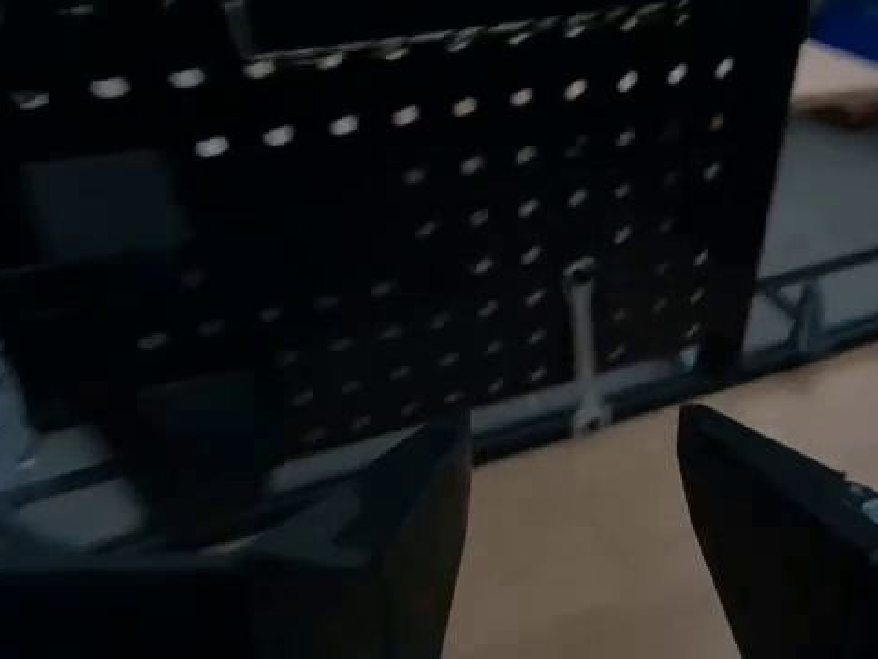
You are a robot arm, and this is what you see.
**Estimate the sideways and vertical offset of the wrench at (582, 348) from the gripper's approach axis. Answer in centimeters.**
You'd move 3.1 centimeters to the right and 9.5 centimeters down.

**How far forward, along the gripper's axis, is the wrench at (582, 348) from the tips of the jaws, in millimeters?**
289 millimeters along the approach axis.

